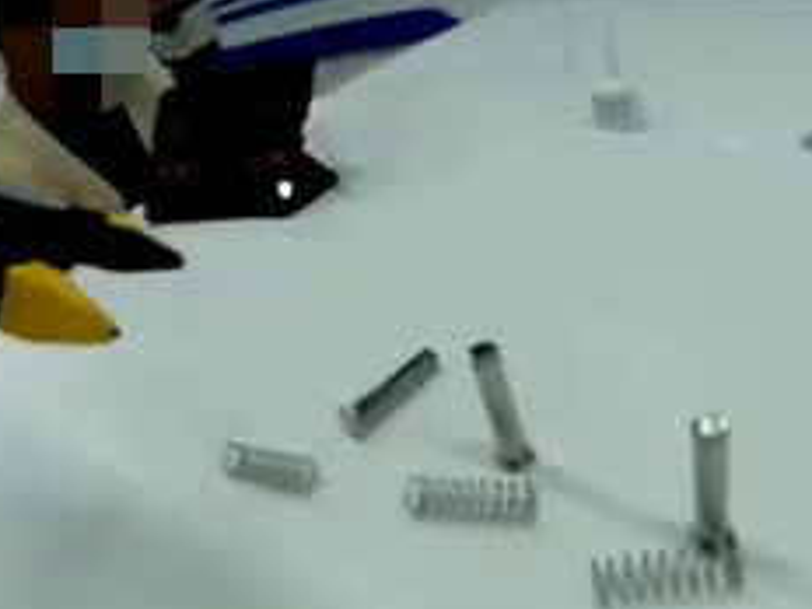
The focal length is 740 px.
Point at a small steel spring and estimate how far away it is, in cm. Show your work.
Position in the image: (435, 495)
Edges: (407, 500), (537, 500)
Size in the image = 537 - 407 = 130 px
Physical size ≈ 5.2 cm
Depth = focal length * physical size / size in the image = 740 * 5.2 / 130 = 29.6 cm
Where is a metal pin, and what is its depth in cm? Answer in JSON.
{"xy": [512, 449], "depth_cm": 29.4}
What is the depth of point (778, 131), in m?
0.484
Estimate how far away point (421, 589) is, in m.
0.263
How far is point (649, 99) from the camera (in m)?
0.596
